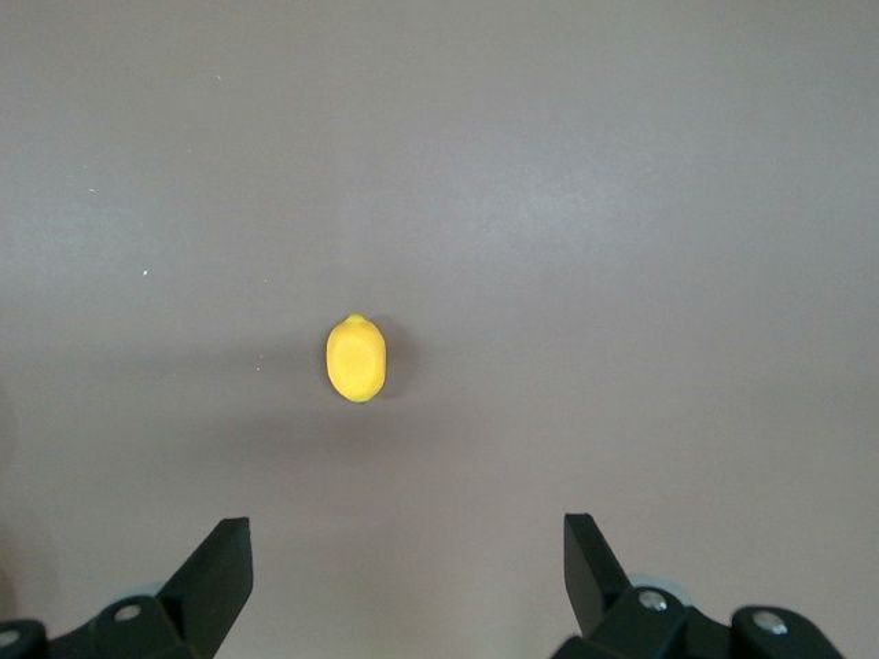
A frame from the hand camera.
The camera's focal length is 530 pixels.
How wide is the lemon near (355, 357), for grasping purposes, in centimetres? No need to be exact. 6
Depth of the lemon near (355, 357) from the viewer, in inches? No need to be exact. 21
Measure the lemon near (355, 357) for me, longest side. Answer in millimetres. 92
